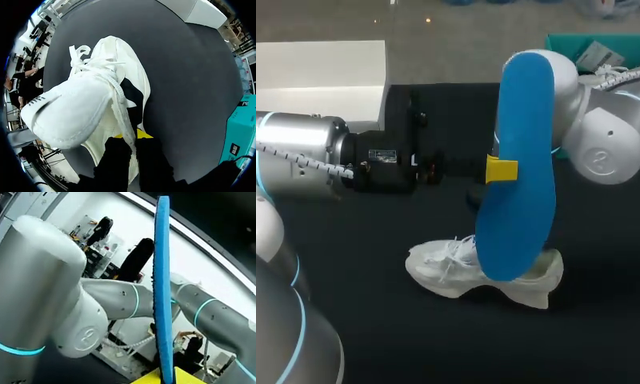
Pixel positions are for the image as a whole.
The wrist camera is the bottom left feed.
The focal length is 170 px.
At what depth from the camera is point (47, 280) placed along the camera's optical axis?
13.1 centimetres

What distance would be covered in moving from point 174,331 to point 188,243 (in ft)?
5.814

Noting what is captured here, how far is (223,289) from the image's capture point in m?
3.006

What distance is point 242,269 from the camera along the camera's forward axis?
2598 millimetres

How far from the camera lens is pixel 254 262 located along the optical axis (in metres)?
2.558

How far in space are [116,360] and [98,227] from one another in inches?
85.25

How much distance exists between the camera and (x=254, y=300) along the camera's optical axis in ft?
9.470

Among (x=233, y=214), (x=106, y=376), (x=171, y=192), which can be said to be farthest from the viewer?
(x=171, y=192)

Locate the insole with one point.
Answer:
[165,298]

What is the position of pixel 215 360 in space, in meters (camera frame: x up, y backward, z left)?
(-1.446, -2.843, -1.699)

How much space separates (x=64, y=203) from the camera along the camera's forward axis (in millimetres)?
3051

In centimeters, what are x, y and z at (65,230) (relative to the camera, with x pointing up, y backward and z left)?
(128.4, -352.8, 145.0)

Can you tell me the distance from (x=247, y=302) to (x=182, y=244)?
6.032 feet

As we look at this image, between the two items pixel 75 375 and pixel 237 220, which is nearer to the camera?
pixel 75 375

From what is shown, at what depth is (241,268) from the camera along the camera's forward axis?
102.44 inches

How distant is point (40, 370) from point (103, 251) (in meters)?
2.953

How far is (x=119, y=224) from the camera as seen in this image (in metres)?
3.380
